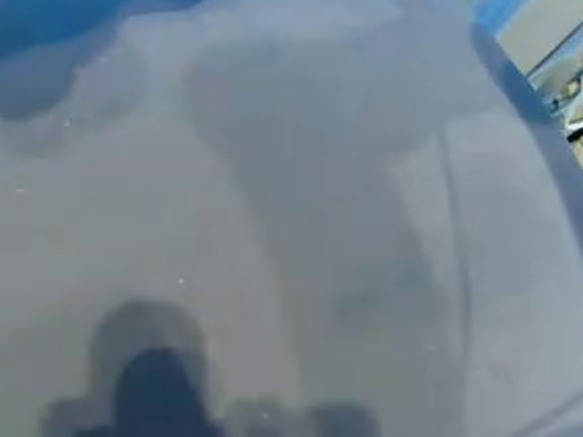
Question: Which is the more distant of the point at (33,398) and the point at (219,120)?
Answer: point at (219,120)

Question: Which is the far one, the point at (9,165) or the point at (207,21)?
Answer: point at (207,21)

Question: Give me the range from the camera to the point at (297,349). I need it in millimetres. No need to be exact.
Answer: 272

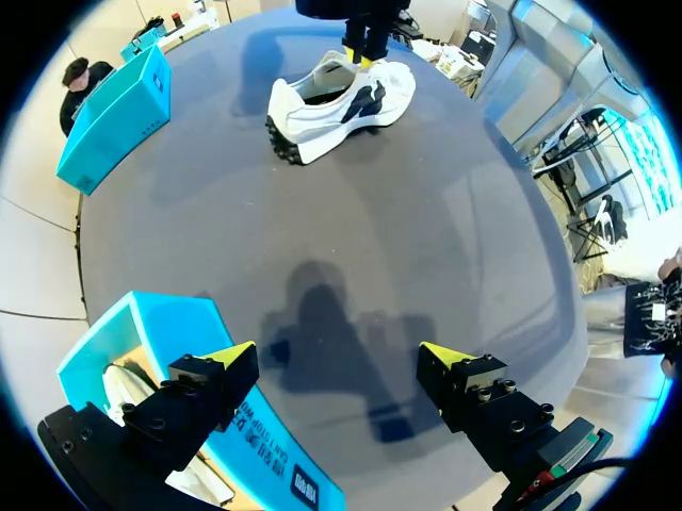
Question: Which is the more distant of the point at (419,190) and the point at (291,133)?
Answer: point at (419,190)

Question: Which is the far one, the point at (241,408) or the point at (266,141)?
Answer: point at (266,141)

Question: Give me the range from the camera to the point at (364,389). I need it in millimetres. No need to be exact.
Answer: 248

